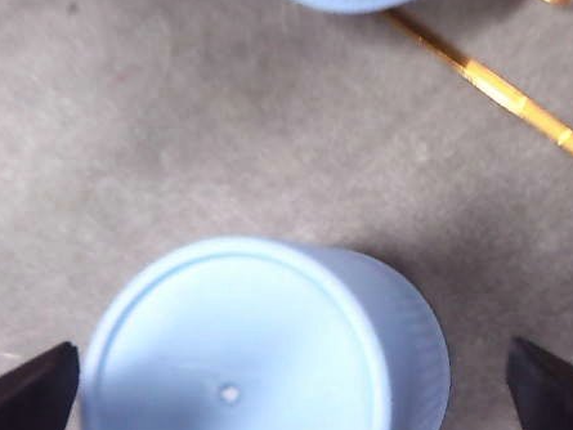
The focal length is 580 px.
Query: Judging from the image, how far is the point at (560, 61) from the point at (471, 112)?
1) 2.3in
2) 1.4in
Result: 2
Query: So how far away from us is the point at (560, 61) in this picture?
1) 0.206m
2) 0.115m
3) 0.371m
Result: 1
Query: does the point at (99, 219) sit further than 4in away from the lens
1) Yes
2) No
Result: 1
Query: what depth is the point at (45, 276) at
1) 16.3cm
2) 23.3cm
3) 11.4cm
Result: 2
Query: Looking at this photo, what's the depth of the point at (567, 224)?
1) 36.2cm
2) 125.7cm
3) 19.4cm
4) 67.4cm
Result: 3
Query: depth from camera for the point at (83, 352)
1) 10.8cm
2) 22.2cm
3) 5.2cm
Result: 2
